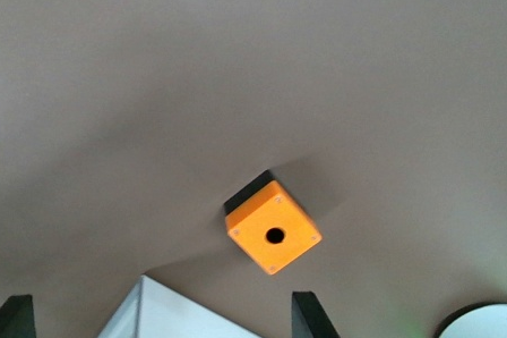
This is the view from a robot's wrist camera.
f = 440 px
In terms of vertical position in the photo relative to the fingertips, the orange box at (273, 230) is further up.
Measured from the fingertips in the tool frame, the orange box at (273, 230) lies 4 in right, 3 in down and 12 in forward.
